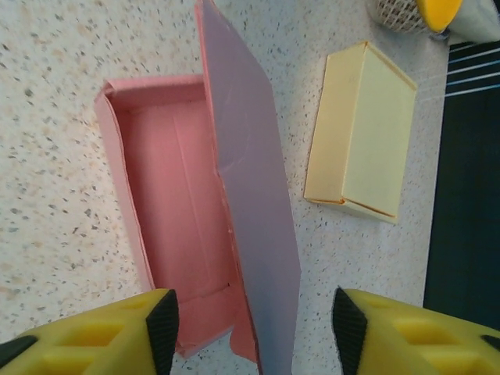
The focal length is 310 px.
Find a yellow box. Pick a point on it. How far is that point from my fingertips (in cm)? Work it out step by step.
Where the fingertips would meet: pixel (255, 304), depth ≈ 9.3 cm
Yellow box: pixel (363, 133), depth ≈ 27.6 cm
Forward = object depth − fingertip depth = 27.6 − 9.3 = 18.3 cm
Right of the fingertips ≈ 10.0 cm
Down from the fingertips ≈ -8.7 cm
Total distance = √(forward² + right² + down²) = √(18.3² + 10.0² + (-8.7)²) = 22.6 cm
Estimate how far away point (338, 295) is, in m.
0.088
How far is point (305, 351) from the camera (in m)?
0.301
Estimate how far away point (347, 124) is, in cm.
27.0
